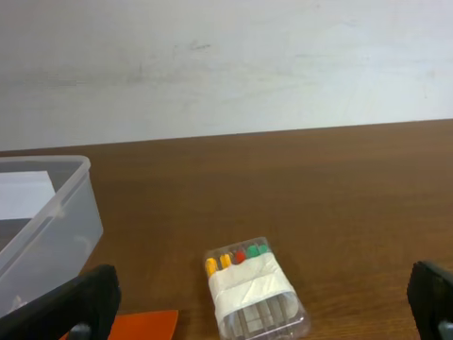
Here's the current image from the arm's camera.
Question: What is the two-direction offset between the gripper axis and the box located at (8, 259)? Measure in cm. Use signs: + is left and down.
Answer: (18.1, 7.7)

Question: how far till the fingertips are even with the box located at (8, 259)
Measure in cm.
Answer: 9.2

